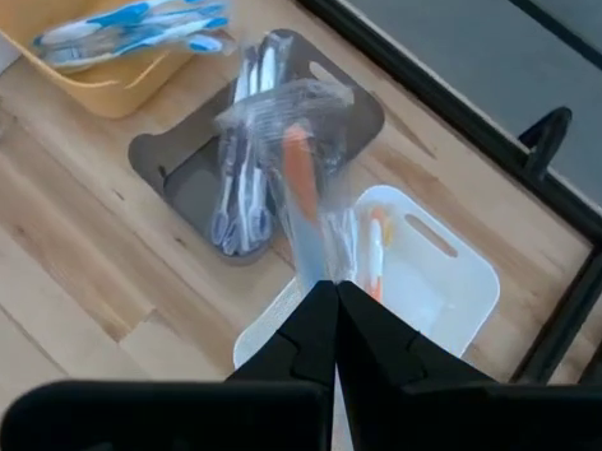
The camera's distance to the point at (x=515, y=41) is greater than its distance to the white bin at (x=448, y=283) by 1323 millimetres.
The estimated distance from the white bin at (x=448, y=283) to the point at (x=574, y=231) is 182 millimetres.
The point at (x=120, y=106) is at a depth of 384 millimetres.
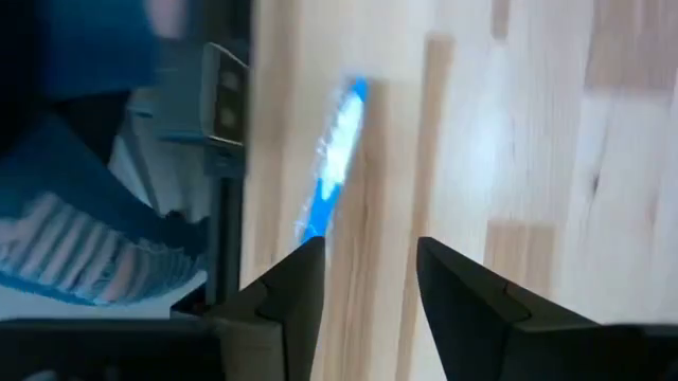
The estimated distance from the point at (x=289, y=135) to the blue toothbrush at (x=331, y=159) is 29 millimetres.
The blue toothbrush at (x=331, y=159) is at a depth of 191 millimetres.
